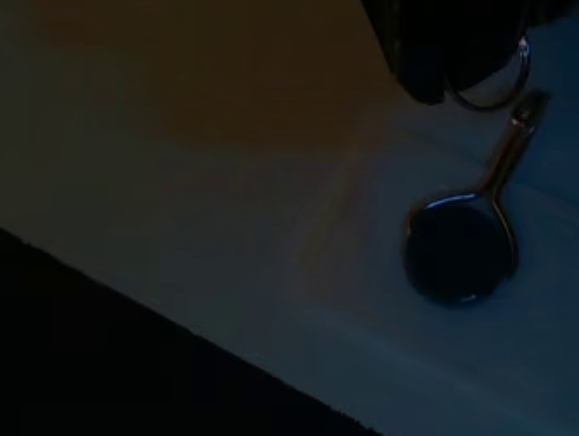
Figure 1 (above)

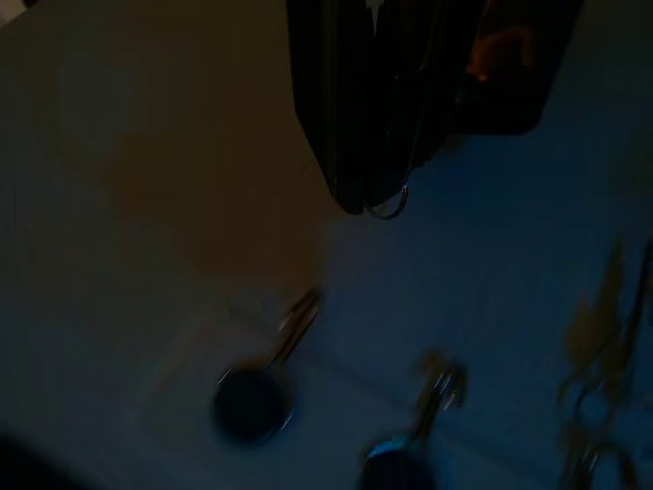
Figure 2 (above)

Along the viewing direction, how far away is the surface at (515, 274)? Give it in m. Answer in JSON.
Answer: {"answer_m": 0.123}
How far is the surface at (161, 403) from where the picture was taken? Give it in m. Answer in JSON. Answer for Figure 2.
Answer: {"answer_m": 0.104}
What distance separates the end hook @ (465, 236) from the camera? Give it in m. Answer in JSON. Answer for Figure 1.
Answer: {"answer_m": 0.124}
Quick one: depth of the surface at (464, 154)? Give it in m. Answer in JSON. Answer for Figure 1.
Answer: {"answer_m": 0.129}
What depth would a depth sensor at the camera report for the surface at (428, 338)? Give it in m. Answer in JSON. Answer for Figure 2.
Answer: {"answer_m": 0.114}
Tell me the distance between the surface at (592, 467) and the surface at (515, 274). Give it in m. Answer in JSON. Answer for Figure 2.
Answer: {"answer_m": 0.054}
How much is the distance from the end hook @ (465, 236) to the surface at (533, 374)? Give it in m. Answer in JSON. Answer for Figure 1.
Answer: {"answer_m": 0.027}
